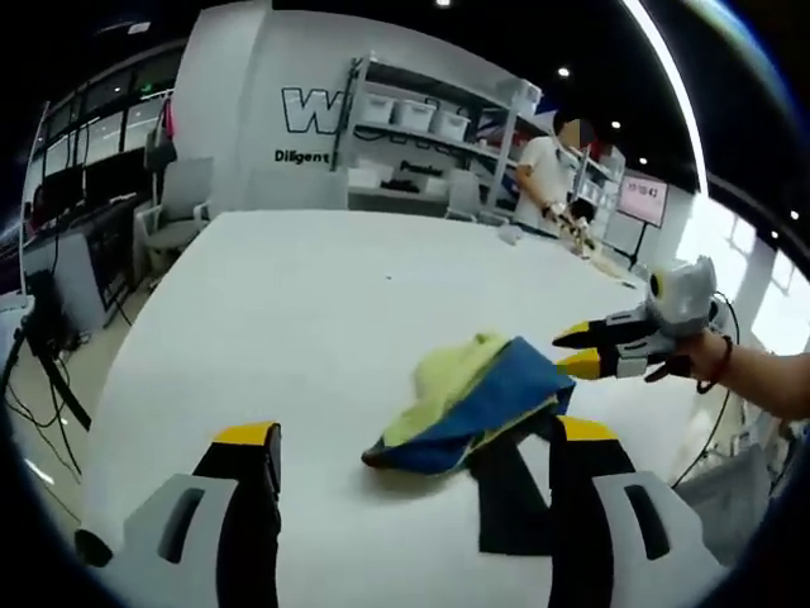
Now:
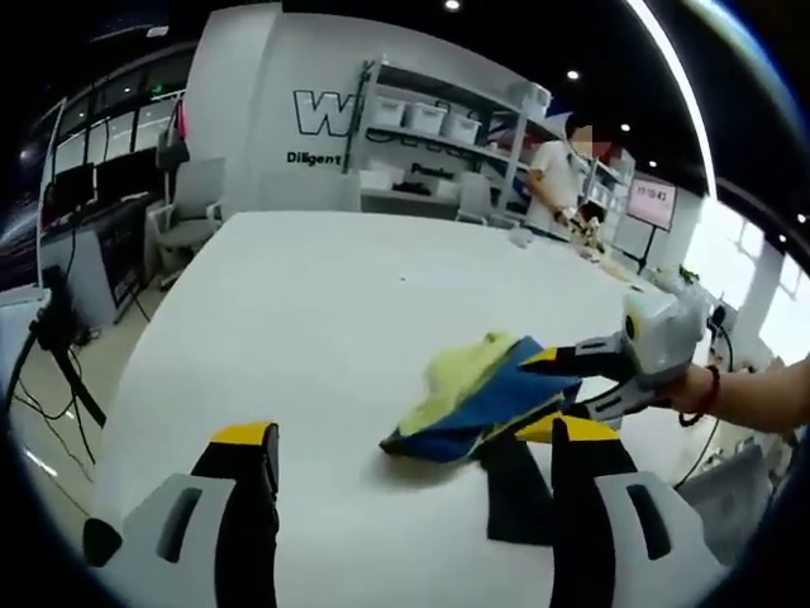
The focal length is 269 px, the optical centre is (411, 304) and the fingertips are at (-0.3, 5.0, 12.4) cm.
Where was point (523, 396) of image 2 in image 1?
[515, 400]
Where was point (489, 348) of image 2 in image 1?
[479, 349]
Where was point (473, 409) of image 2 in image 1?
[463, 416]
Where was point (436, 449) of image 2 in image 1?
[422, 460]
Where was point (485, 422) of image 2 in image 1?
[475, 429]
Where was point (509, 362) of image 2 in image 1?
[499, 365]
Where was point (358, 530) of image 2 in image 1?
[345, 546]
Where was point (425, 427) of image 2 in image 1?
[412, 437]
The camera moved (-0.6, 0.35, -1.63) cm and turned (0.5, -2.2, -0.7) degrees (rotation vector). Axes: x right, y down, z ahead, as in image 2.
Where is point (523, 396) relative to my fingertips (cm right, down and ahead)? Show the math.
Same point in image 1: (515, 400)
Lens distortion: too large to triangulate
Depth by eye ≈ 26.8 cm
Right of the camera ≈ 12.4 cm
Down from the camera ≈ 10.2 cm
Offset = (right, down, depth) - fingertips = (12.4, 10.2, 26.8) - (-0.3, 5.0, 12.4) = (12.7, 5.2, 14.4) cm
Would closing now pinch that exact spot? no
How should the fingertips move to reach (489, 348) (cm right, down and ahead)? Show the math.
Same point in image 1: (479, 349)
Lens distortion: small
With the camera's turn undone = (479, 349) rotated by (-0.5, 2.2, 0.7) degrees = (490, 353)
Parallax in y = 353 - 348 = 5 px, too small to triangulate
Depth by eye ≈ 33.1 cm
Right of the camera ≈ 10.0 cm
Down from the camera ≈ 5.7 cm
Offset = (right, down, depth) - fingertips = (10.0, 5.7, 33.1) - (-0.3, 5.0, 12.4) = (10.3, 0.7, 20.7) cm
Would closing now pinch that exact spot? no
